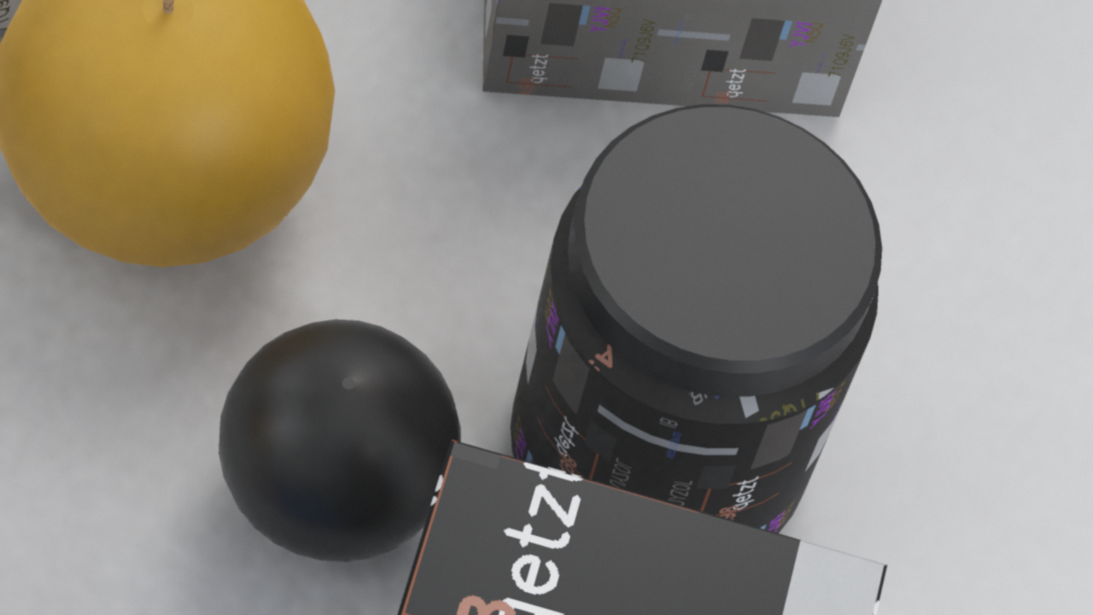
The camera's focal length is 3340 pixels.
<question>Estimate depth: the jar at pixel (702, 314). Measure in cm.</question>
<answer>That's 72.1 cm.</answer>
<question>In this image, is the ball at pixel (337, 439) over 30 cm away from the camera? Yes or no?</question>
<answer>Yes.</answer>
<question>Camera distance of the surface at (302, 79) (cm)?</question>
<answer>Roughly 79.0 cm.</answer>
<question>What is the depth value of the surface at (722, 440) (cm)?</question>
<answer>73.8 cm or so.</answer>
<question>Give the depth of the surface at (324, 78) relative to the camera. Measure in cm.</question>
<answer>Estimated at 80.0 cm.</answer>
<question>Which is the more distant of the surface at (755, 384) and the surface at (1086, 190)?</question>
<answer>The farther one is the surface at (1086, 190).</answer>
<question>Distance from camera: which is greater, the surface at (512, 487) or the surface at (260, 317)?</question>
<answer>Looks like the surface at (260, 317).</answer>
